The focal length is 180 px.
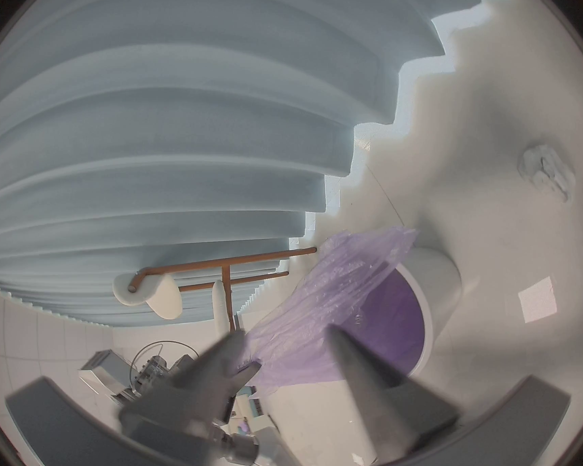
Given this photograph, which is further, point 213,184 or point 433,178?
point 213,184

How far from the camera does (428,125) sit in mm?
306

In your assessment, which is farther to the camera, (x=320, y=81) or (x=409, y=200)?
(x=409, y=200)

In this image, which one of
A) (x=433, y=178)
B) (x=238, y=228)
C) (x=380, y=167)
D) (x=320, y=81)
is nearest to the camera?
(x=320, y=81)

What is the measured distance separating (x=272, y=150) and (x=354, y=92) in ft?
0.713

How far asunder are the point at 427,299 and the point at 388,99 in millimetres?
424

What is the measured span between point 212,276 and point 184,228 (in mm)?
389

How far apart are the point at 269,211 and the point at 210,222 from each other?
22.8 centimetres

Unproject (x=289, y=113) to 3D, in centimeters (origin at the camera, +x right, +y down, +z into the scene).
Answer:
(-0.3, -28.5, 37.6)

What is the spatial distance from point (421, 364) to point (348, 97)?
0.449 metres

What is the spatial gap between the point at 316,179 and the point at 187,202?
417 millimetres

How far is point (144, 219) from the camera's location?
1.656ft

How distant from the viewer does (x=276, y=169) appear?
532 mm

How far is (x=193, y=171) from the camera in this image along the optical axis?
43.3 cm

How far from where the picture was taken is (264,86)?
309 mm

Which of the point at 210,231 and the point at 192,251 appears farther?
the point at 192,251

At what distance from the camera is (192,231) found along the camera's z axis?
585mm

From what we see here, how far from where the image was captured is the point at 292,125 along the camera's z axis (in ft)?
1.273

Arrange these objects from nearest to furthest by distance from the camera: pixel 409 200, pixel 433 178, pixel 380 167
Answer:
pixel 433 178
pixel 409 200
pixel 380 167

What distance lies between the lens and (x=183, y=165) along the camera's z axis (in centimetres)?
41.8

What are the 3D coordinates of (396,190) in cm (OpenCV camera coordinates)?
(27.3, -11.1, 41.2)

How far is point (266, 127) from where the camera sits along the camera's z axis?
36.6 centimetres

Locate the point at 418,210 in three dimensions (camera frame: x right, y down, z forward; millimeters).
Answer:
(300, -55, 361)
